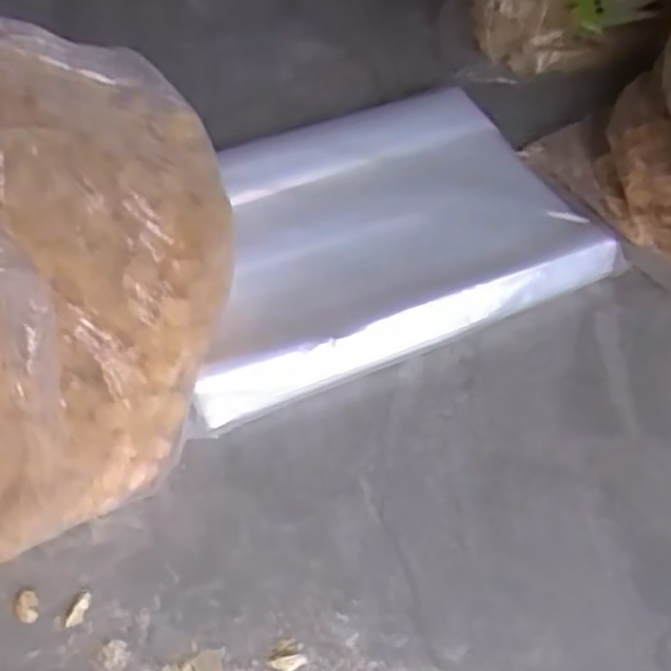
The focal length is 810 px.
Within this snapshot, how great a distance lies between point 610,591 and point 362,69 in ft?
1.808

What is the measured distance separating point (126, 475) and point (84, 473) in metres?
0.031

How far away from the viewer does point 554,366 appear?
24.02 inches

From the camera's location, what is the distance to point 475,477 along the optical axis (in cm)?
55.3

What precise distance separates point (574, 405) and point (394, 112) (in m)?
0.313

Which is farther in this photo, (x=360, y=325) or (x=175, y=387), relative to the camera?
(x=360, y=325)

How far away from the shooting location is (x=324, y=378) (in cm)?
57.7

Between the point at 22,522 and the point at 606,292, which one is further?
the point at 606,292

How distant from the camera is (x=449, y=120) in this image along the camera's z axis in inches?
28.47

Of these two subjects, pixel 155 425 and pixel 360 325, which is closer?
pixel 155 425

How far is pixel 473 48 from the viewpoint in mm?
784

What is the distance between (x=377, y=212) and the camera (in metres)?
0.669

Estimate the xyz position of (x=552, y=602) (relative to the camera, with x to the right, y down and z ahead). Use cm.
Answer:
(13.6, 16.8, 50.7)

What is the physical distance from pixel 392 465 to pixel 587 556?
0.138 meters

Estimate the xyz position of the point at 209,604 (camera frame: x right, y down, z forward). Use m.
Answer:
(-0.078, 0.166, 0.495)

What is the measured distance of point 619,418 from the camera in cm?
58.1

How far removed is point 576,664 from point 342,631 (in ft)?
0.467

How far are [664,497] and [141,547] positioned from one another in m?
0.349

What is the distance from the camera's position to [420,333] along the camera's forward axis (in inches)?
23.14

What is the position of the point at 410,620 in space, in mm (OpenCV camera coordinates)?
(46, 176, 495)

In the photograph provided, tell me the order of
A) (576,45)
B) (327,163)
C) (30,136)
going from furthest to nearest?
(576,45) > (327,163) > (30,136)

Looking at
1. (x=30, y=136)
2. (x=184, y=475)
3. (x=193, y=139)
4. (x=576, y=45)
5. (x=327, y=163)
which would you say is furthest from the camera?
(x=576, y=45)

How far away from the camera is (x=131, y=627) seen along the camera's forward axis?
1.598ft
